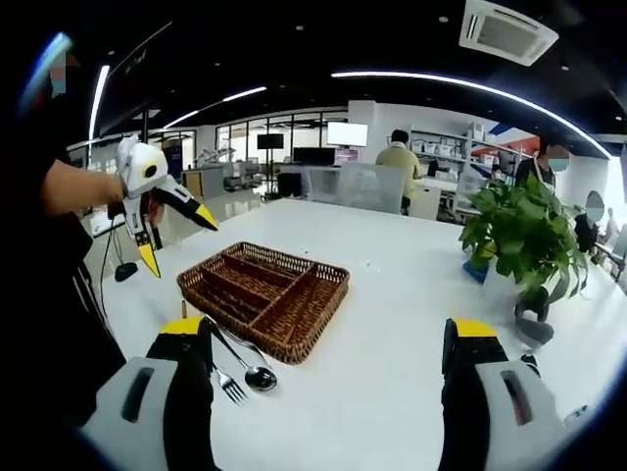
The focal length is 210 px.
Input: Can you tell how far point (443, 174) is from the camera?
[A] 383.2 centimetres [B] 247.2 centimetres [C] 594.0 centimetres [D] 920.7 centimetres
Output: [A] 383.2 centimetres
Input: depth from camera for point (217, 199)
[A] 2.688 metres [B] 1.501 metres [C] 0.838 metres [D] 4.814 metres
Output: [D] 4.814 metres
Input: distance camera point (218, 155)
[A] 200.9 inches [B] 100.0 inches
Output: [A] 200.9 inches
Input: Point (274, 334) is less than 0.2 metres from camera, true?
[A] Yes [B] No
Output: [B] No
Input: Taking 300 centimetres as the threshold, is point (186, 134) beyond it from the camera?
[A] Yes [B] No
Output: [A] Yes
